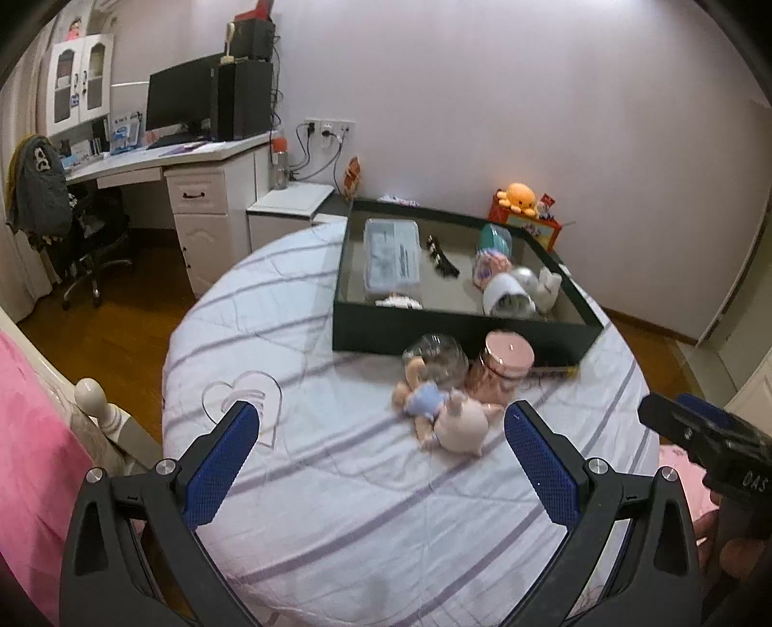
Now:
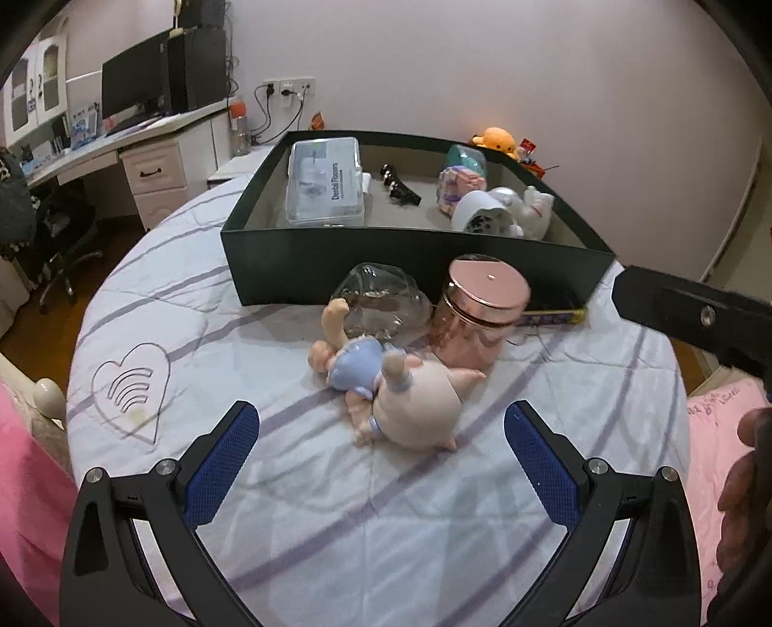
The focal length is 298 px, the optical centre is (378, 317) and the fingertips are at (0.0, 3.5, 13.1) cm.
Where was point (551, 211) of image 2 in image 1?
[559, 289]
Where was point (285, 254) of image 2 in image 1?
[376, 322]
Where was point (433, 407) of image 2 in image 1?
[473, 426]
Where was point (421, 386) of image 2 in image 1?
[467, 413]
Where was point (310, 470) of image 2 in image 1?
[392, 465]
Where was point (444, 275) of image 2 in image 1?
[481, 344]
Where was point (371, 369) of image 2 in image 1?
[434, 402]
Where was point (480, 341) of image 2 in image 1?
[500, 388]
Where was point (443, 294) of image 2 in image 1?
[479, 356]
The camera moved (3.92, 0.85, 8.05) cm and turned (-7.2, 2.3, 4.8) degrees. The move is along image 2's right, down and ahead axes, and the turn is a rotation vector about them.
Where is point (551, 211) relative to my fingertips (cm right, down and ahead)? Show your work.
Match in image 1: (559, 289)
Lens distortion: too large to triangulate
Estimated depth ≈ 24.2 cm
Right of the camera ≈ 16.9 cm
Down from the camera ≈ -10.4 cm
Offset = (right, down, depth) - fingertips = (16.9, -10.4, 24.2) - (0.0, 3.5, 13.1) = (16.9, -13.9, 11.1) cm
Would the fingertips close on that exact spot? no
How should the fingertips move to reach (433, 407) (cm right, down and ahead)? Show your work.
Match in image 1: (473, 426)
Lens distortion: too large to triangulate
Estimated depth ≈ 11.5 cm
Right of the camera = (x - centre x) × depth / focal length = (433 - 378) × 11.5 / 298 = 2.1 cm
Down from the camera = (y - centre y) × depth / focal length = (407 - 317) × 11.5 / 298 = 3.5 cm
Offset = (right, down, depth) - fingertips = (2.1, 3.5, 11.5) - (0.0, 3.5, 13.1) = (2.1, 0.0, -1.6) cm
Would the fingertips close on that exact spot? maybe
